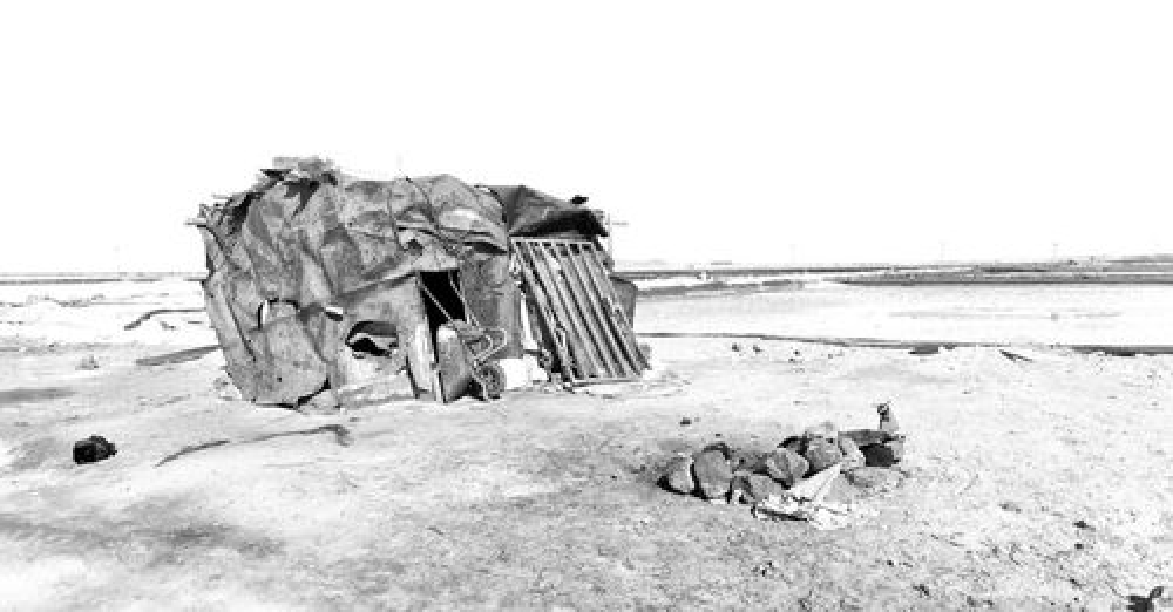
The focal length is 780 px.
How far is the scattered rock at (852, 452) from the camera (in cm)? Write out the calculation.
Edges: (845, 436), (850, 471)
Physical span ~ 30.7 cm
Apparent span = sqrt((850 - 845)**2 + (471 - 436)**2) = 35 px
Distance from the camera = focal length * physical span / apparent span = 780 * 30.7 / 35 = 684.2 cm
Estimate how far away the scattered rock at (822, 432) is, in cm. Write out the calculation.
Edges: (804, 432), (840, 431)
Physical span ~ 33.1 cm
Apparent span = sqrt((840 - 804)**2 + (432 - 431)**2) = 36 px
Distance from the camera = focal length * physical span / apparent span = 780 * 33.1 / 36 = 717.2 cm
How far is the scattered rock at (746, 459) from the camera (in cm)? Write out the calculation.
Edges: (732, 460), (764, 460)
Physical span ~ 28.5 cm
Apparent span = 764 - 732 = 32 px
Distance from the camera = focal length * physical span / apparent span = 780 * 28.5 / 32 = 694.7 cm
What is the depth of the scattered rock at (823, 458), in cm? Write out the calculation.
Edges: (804, 457), (840, 449)
Physical span ~ 31.4 cm
Apparent span = sqrt((840 - 804)**2 + (457 - 449)**2) = 37 px
Distance from the camera = focal length * physical span / apparent span = 780 * 31.4 / 37 = 661.9 cm
